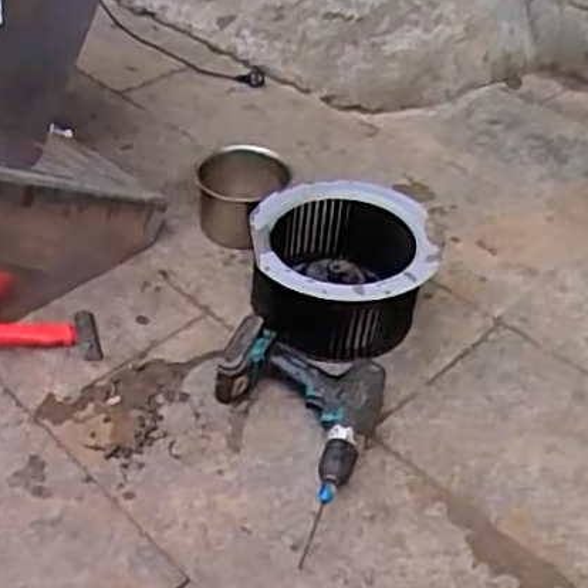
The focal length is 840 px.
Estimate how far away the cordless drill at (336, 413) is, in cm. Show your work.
Edges: (252, 314), (303, 567)
Actual span ≈ 31.2 cm
Apparent span = √((303 - 252)² + (567 - 314)²) = 258 px
Distance = focal length · actual span / apparent span = 840 · 31.2 / 258 = 101.6 cm
